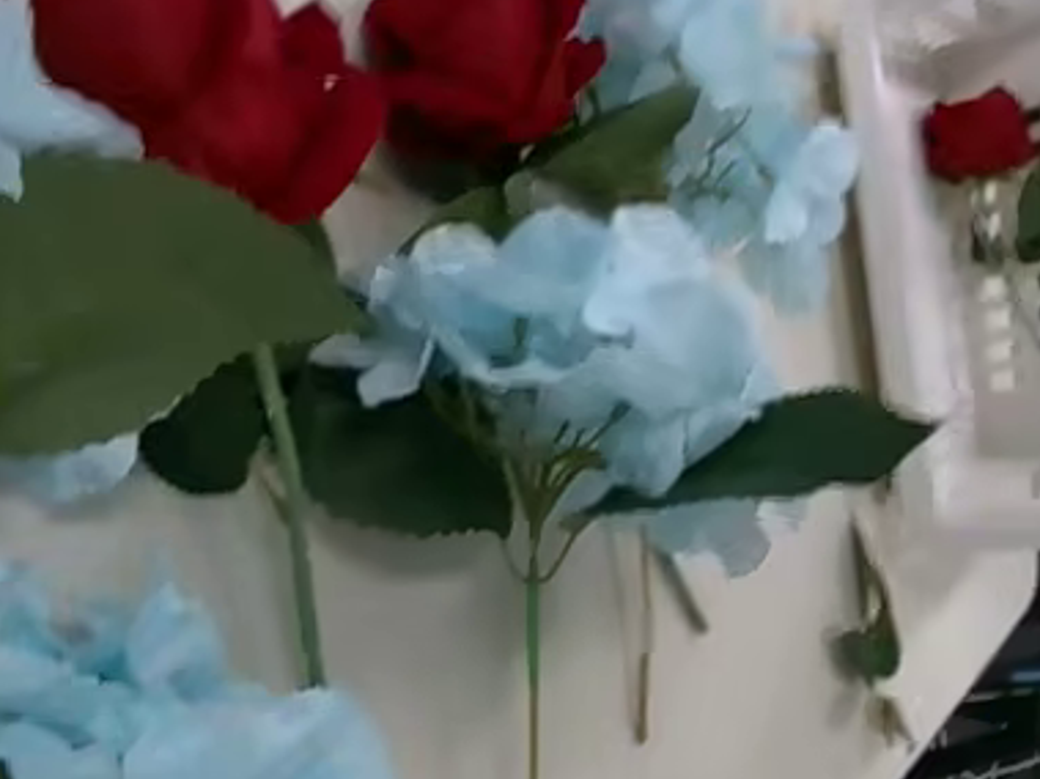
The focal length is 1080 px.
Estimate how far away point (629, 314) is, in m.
0.297
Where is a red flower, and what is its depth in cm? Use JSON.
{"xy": [204, 61], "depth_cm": 22.0}
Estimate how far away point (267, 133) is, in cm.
22.9
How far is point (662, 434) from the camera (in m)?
0.299
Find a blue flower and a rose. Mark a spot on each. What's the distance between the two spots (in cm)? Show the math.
Blue flower: at (116, 725), depth ≈ 18.7 cm
Rose: at (989, 133), depth ≈ 76.2 cm
Gap across the image ≈ 50.8 cm
Depth gap = 76.2 − 18.7 = 57.5 cm
Total distance = √(gap across the image² + depth gap²) = √(50.8² + 57.5²) = 76.7 cm
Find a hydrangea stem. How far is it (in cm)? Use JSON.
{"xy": [267, 371], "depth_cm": 28.0}
